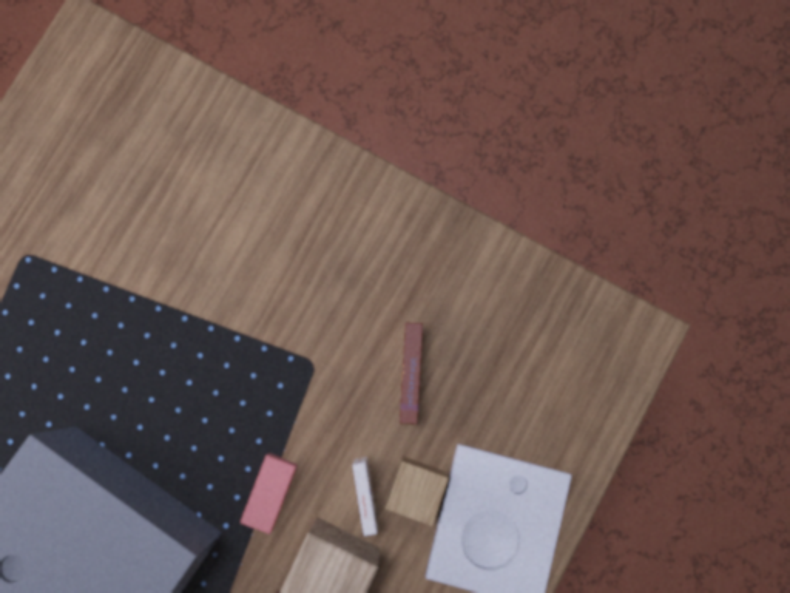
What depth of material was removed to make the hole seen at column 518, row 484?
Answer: about 0.9 centimetres
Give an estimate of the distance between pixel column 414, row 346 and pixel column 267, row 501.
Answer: about 16.7 centimetres
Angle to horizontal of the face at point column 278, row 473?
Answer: about 0°
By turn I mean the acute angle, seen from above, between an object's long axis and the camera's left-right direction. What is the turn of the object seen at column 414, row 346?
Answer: about 86°
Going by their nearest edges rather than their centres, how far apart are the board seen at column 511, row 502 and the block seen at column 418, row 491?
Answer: about 0.5 centimetres
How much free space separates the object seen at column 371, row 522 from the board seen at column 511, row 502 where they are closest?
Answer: about 4.6 centimetres
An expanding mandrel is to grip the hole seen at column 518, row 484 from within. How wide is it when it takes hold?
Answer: about 1.5 centimetres
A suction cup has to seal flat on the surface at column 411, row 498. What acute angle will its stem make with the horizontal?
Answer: about 90°
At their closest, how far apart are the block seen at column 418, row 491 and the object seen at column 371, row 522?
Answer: about 1.0 centimetres
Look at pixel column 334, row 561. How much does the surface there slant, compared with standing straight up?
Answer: about 90°
